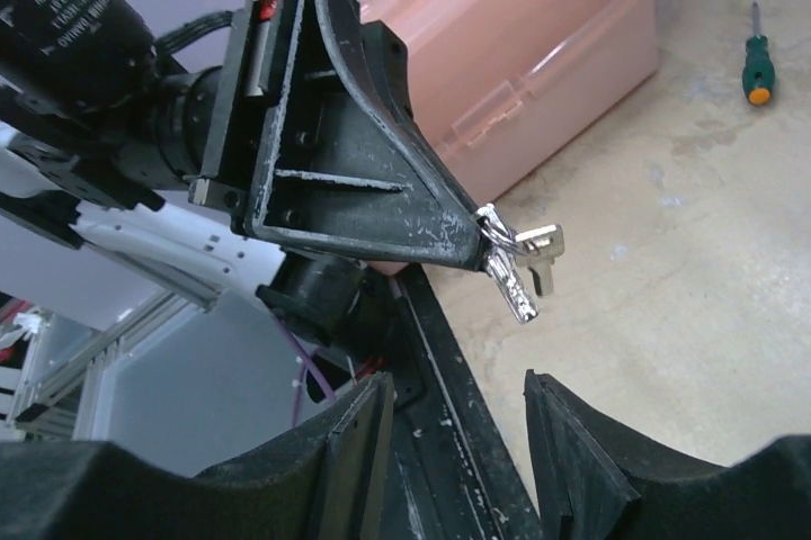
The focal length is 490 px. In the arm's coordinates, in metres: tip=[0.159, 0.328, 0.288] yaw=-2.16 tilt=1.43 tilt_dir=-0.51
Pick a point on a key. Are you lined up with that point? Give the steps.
Key: at (538, 241)
Spot straight below the gripper: (647, 501)
Gap right in the image ≈ 0.028 m (as if seen from straight overhead; perspective puts the point's pixel left of the landing spot)
Gap up in the image ≈ 0.039 m
Image right, in the arm's axes = (cos(yaw), sin(yaw)) = (cos(-2.16), sin(-2.16)) = (-0.556, -0.831)
Image up, in the arm's axes = (-sin(yaw), cos(yaw)) = (0.831, -0.556)
Move = gap right * image right + gap up * image up = 0.028 * (-0.556, -0.831) + 0.039 * (0.831, -0.556) = (0.017, -0.045) m
Goal = tip + move = (0.159, 0.328) + (0.017, -0.045) = (0.176, 0.283) m
Length of the move = sqrt(0.017^2 + (-0.045)^2) = 0.048 m
Lined up (within 0.02 m)? 0.048 >= 0.02, so no
